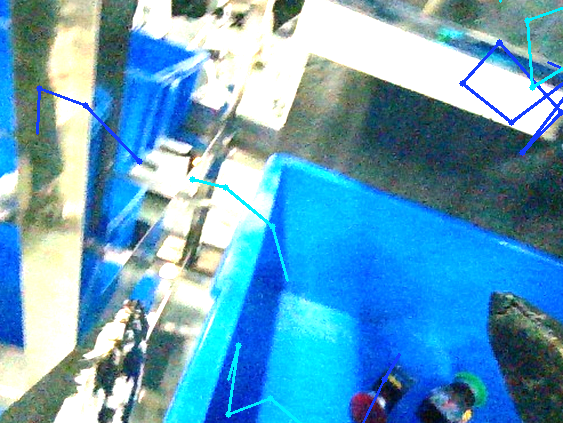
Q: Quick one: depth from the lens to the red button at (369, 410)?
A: 0.442 m
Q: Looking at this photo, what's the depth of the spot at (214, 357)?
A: 0.255 m
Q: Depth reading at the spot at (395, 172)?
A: 0.503 m
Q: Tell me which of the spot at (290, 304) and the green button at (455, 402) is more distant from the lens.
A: The spot at (290, 304)
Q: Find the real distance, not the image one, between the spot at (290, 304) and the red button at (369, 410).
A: 0.157 m
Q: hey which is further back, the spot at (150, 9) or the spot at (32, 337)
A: The spot at (150, 9)
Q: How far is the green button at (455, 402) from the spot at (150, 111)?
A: 0.574 m
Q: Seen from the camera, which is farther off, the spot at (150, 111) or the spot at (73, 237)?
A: The spot at (150, 111)
